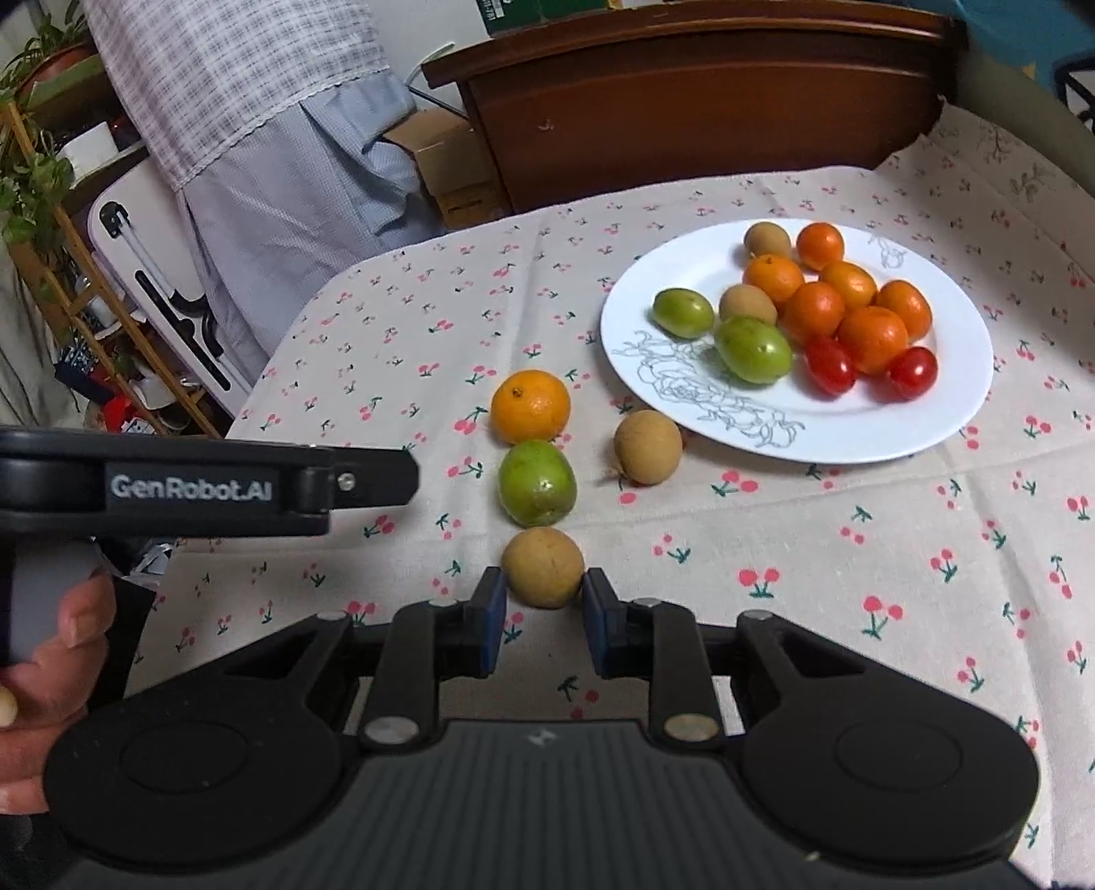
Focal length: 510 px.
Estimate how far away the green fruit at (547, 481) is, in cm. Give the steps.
True size ≈ 2.9 cm
Edges: (497, 488), (575, 478)
Size in pixels = √((575 - 497)² + (488 - 478)²) = 79 px
Distance from the camera = focal length · true size / size in pixels = 510 · 2.9 / 79 = 18.7 cm
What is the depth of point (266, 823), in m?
0.036
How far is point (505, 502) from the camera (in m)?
0.187
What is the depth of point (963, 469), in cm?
15.1
